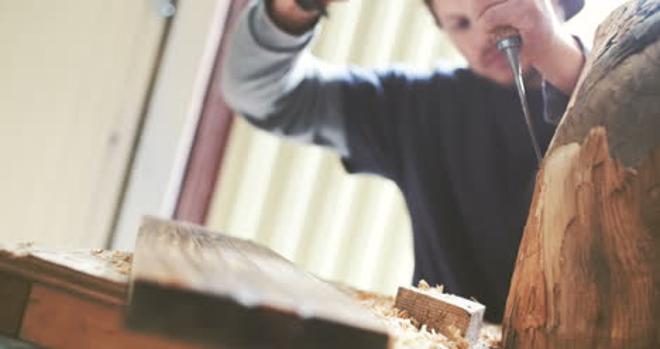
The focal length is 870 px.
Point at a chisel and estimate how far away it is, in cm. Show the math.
Position in the image: (514, 60)
Edge pixels: (504, 27), (539, 164)
Span in pixels = sqrt((539 - 504)^2 + (164 - 27)^2) = 141 px
Actual span ≈ 18.6 cm
Distance = focal length * actual span / span in pixels = 870 * 18.6 / 141 = 114.8 cm
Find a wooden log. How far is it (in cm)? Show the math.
Position in the image: (442, 311)
Edge pixels: (396, 296), (481, 325)
Span in pixels = sqrt((481 - 396)^2 + (325 - 296)^2) = 90 px
Actual span ≈ 10.4 cm
Distance = focal length * actual span / span in pixels = 870 * 10.4 / 90 = 100.5 cm
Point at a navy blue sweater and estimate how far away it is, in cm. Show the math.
Position in the image: (453, 171)
Edge pixels: (402, 75), (501, 315)
Span in pixels = sqrt((501 - 402)^2 + (315 - 75)^2) = 260 px
Actual span ≈ 42.0 cm
Distance = focal length * actual span / span in pixels = 870 * 42.0 / 260 = 140.5 cm
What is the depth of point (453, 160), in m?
1.46
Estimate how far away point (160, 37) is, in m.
1.91
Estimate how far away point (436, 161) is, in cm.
148.8
